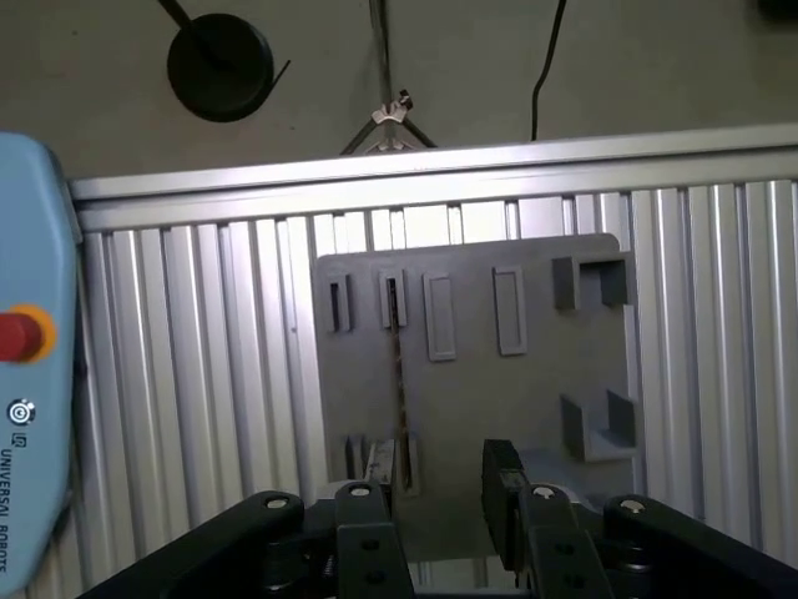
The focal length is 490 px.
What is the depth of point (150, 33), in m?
1.116
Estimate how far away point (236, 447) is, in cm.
34.1
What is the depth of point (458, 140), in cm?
111.8
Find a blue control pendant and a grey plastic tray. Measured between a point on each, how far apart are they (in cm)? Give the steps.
Blue control pendant: at (33, 373), depth ≈ 30.5 cm
Grey plastic tray: at (523, 398), depth ≈ 33.4 cm
Gap across the image ≈ 31.4 cm
Depth gap = 33.4 - 30.5 = 2.9 cm
Total distance = √(gap across the image² + depth gap²) = √(31.4² + 2.9²) = 31.5 cm
